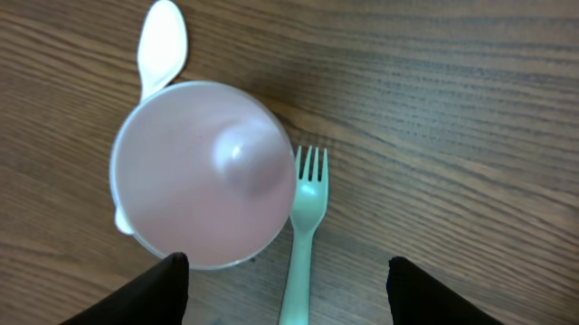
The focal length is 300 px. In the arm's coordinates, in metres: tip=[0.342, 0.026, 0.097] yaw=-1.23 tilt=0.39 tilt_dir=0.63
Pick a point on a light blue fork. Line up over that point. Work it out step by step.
Light blue fork: pixel (310, 201)
Where the gripper would land: (306, 203)
Gap right in the picture: about 0.003 m
Gap up in the picture: about 0.001 m
Picture right, in the arm's axes = (cos(yaw), sin(yaw)) = (cos(-1.23), sin(-1.23)) = (0.334, -0.942)
Picture up, in the arm's axes = (-sin(yaw), cos(yaw)) = (0.942, 0.334)
Move = gap right * picture right + gap up * picture up = 0.003 * (0.334, -0.942) + 0.001 * (0.942, 0.334) = (0.002, -0.002) m
New position = tip + move = (0.342, 0.026) + (0.002, -0.002) = (0.344, 0.024) m
Length of the move = sqrt(0.002^2 + (-0.002)^2) = 0.003 m
Lined up already (within 0.02 m)? 0.003 < 0.02, so yes
